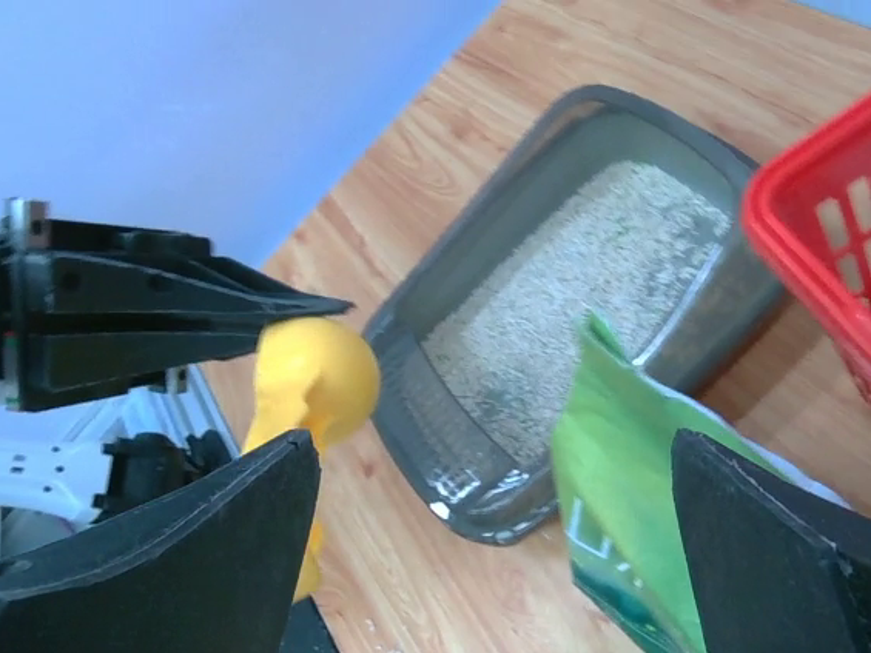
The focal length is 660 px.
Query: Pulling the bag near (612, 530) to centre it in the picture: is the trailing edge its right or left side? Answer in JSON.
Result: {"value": "right"}
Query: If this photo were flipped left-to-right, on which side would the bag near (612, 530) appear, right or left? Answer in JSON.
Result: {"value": "left"}
